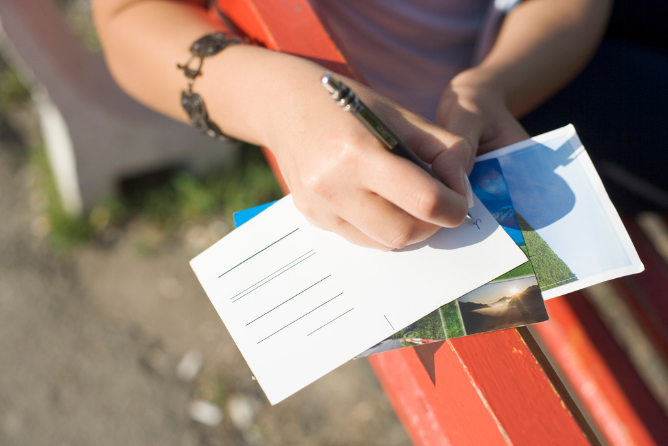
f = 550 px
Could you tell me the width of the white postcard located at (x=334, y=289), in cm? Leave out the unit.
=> 9.1
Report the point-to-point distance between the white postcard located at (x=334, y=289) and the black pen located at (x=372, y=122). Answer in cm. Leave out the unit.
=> 9.1
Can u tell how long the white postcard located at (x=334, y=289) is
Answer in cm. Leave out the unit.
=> 16.4
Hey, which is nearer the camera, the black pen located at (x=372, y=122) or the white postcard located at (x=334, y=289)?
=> black pen
